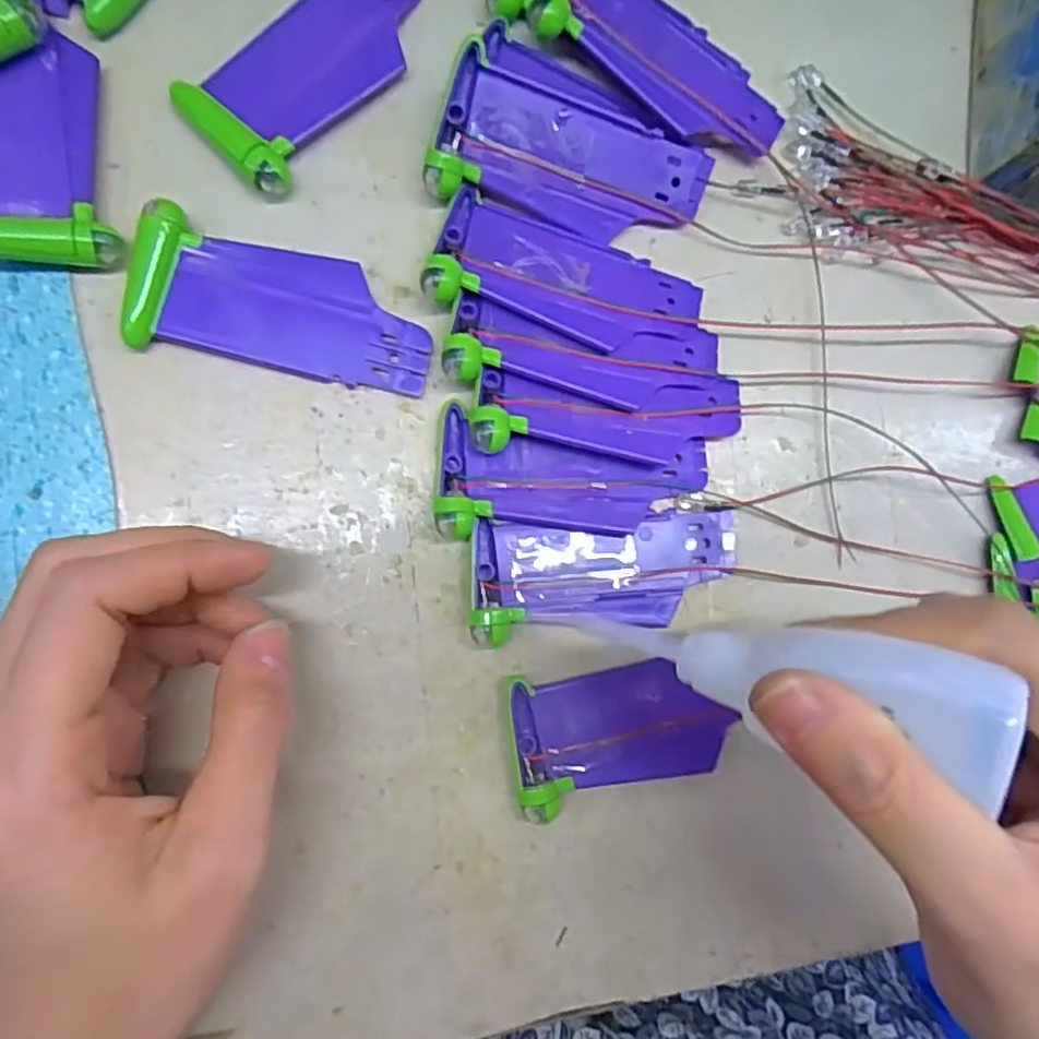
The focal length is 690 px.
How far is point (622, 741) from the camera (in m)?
0.22
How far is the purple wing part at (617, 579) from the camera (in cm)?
22.6
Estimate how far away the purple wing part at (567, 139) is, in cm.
22.9
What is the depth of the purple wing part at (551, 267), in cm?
22.6
